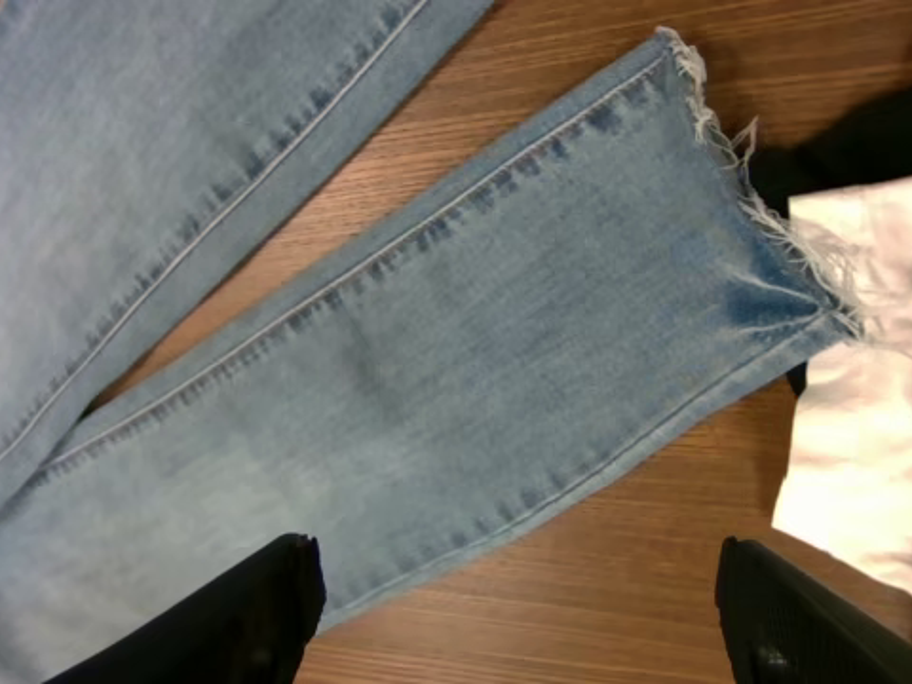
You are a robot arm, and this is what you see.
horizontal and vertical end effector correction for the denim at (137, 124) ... Left 7.2 inches, then up 1.7 inches
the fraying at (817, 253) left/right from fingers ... Right 4.0 inches
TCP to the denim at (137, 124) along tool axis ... 9.3 inches
